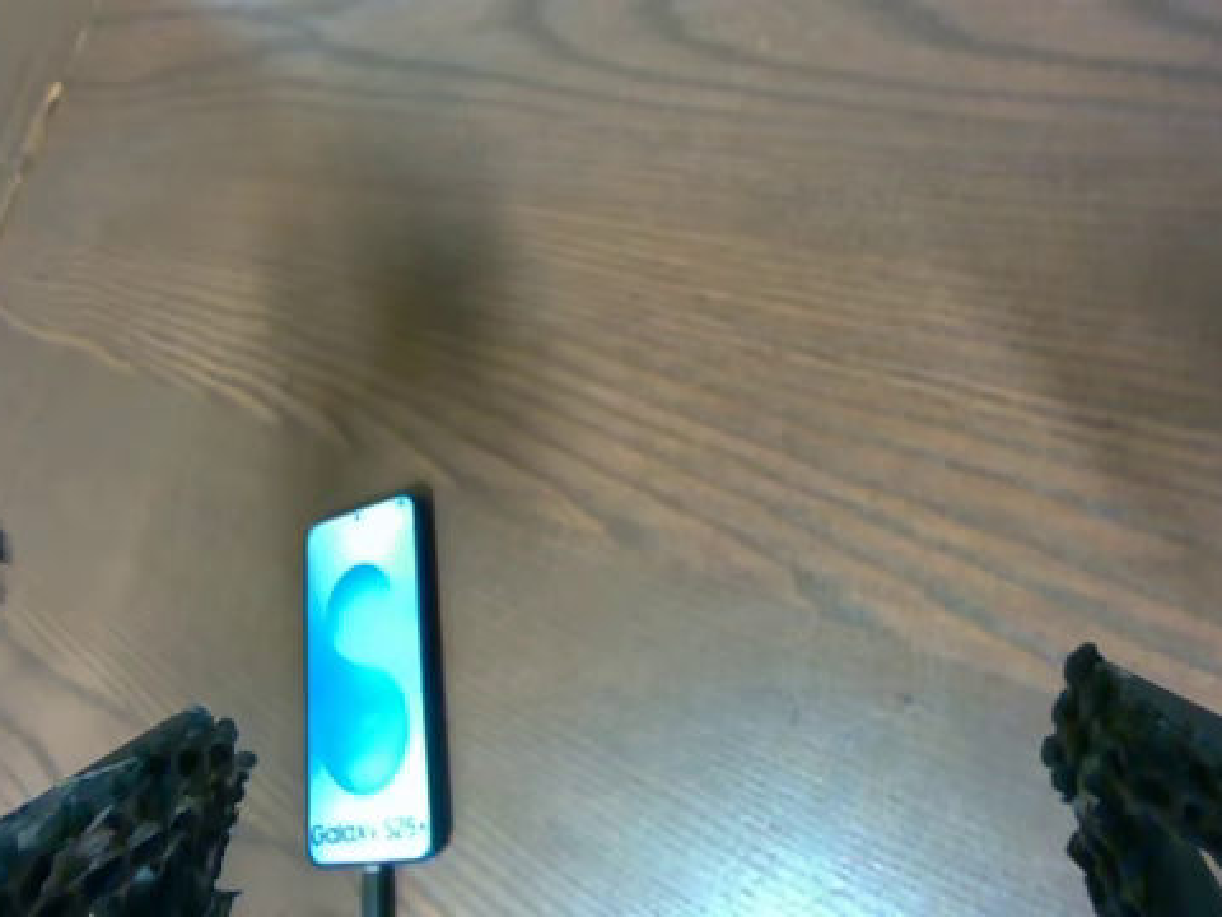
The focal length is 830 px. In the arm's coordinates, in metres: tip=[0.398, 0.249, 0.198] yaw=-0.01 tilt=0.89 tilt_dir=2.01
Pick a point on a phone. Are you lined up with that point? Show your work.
Phone: at (378, 762)
Going straight down, the gripper lands at: (915, 754)
Offset right in the image ≈ -0.222 m
Offset up in the image ≈ -0.005 m
Image right, in the arm's axes = (cos(yaw), sin(yaw)) = (cos(-0.01), sin(-0.01)) = (1.000, -0.010)
Image up, in the arm's axes = (-sin(yaw), cos(yaw)) = (0.010, 1.000)
Move = offset right × image right + offset up × image up = -0.222 × (1.000, -0.010) + (-0.005) × (0.010, 1.000) = (-0.222, -0.003) m
Goal = tip + move = (0.398, 0.249) + (-0.222, -0.003) = (0.176, 0.246) m
Distance to move = √((-0.222)² + (-0.003)²) = 0.222 m
Lined up (within 0.02 m)? 0.222 ≥ 0.02, so no
